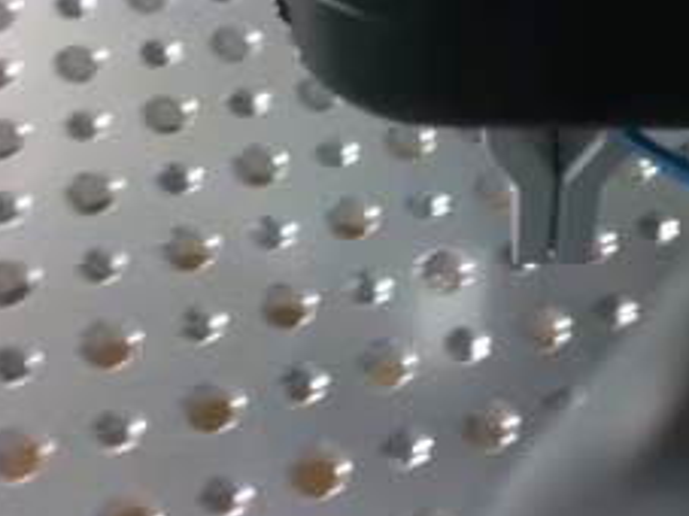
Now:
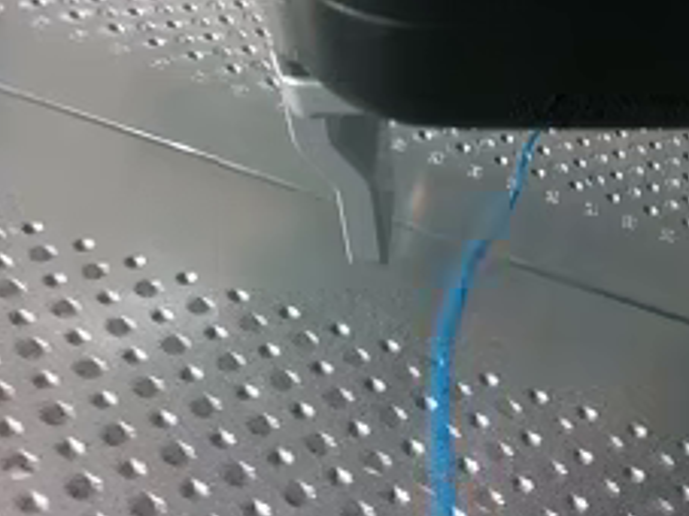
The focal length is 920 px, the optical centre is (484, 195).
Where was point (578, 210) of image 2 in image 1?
out of view
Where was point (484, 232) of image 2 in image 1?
out of view
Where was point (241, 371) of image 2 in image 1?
out of view
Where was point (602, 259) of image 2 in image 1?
out of view
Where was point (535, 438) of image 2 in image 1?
out of view
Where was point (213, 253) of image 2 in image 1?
out of view
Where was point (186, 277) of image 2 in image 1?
out of view
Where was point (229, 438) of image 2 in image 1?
out of view
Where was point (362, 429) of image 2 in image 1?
out of view
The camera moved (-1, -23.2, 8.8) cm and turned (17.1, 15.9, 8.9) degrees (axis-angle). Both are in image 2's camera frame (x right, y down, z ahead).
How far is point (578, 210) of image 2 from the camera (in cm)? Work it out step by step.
Match in image 1: out of view, so can't triangulate
Depth ≈ 44.4 cm
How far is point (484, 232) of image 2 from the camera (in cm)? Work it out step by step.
Match in image 1: out of view, so can't triangulate
Depth ≈ 41.3 cm
